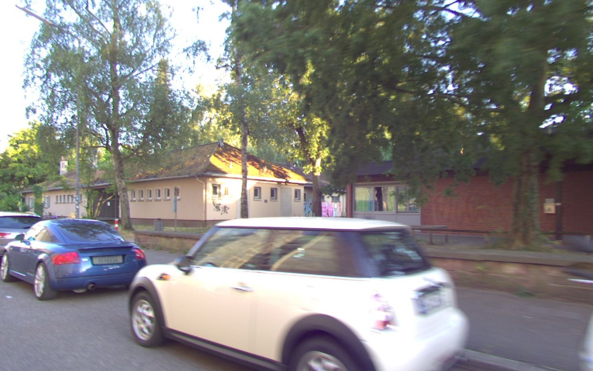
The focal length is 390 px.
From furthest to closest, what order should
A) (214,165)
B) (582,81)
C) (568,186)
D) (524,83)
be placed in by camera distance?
(214,165), (568,186), (582,81), (524,83)

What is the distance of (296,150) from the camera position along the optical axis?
87.9 ft

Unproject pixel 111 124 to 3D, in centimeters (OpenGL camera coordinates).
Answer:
(-849, 272, -1791)

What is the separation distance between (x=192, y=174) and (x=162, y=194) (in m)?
4.35

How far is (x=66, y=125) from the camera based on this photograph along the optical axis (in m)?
17.7

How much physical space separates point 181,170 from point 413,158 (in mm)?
17826

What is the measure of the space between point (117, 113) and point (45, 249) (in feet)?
31.7

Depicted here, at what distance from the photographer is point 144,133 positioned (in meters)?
17.7

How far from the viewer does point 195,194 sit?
80.2 ft

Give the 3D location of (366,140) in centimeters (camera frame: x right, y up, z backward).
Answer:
(169, 105, -967)

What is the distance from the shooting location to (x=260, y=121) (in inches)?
606

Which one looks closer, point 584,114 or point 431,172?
point 584,114

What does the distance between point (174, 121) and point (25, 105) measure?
6.62 metres

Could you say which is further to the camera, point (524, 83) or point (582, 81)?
point (582, 81)

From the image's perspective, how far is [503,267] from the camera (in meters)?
6.04

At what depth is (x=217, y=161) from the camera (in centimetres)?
2622

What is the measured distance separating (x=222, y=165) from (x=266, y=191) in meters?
3.67

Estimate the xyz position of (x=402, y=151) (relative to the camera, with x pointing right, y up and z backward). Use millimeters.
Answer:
(3657, 1134, -13725)

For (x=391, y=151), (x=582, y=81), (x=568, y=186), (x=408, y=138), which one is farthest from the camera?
(x=568, y=186)

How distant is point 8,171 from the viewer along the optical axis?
52.6m

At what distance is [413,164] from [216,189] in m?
14.5

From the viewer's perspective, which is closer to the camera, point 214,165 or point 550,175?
point 550,175

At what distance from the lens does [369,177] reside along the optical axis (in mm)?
10360
